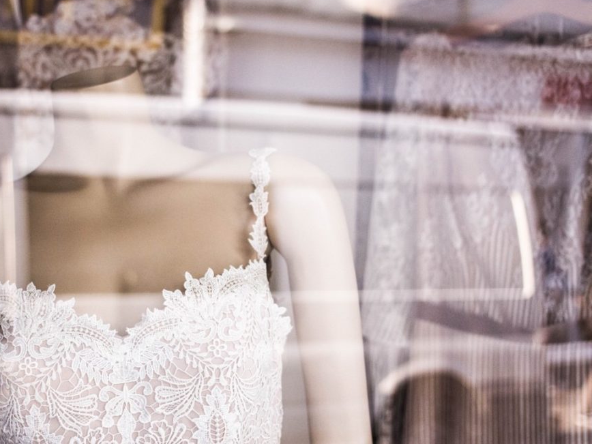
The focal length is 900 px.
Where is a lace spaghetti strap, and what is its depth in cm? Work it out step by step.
Pixel: (260, 199)
Edges: (259, 258), (260, 149)
Size in the image = √((260 − 259)² + (258 − 149)²) = 109 px
Real size ≈ 9.8 cm
Distance from the camera = focal length × real size / size in the image = 900 × 9.8 / 109 = 80.9 cm
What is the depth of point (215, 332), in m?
0.799
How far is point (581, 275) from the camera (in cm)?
98.5
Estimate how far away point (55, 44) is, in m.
1.061
